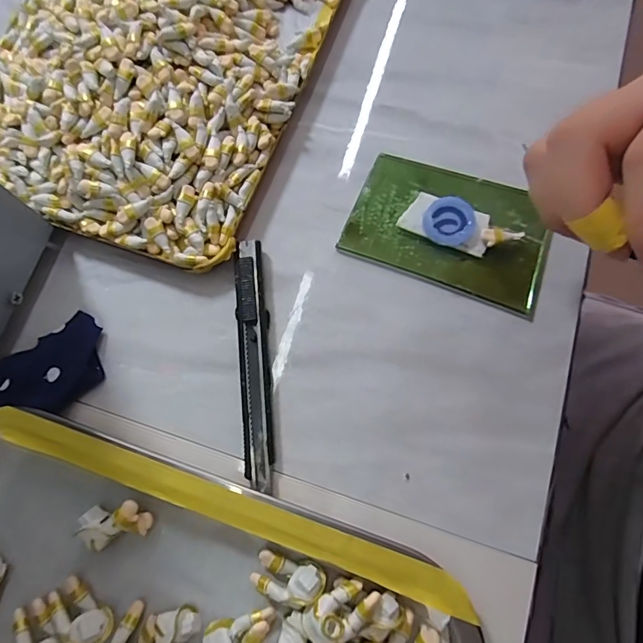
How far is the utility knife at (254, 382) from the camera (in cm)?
23.1
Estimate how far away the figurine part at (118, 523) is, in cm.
21.1
